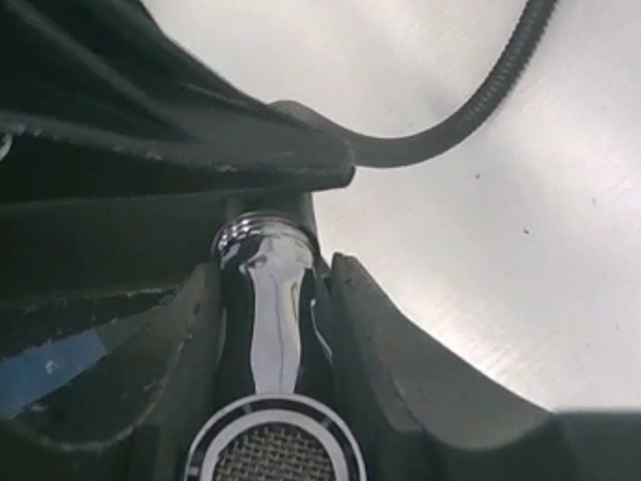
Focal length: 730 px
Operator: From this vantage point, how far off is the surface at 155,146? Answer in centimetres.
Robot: 13.1 cm
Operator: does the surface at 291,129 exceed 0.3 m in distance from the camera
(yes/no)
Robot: no
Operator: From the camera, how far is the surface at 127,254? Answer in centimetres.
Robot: 14.0 cm
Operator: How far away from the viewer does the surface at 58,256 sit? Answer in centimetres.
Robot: 13.0 cm
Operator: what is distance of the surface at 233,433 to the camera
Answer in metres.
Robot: 0.086 m
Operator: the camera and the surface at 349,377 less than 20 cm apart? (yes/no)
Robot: yes
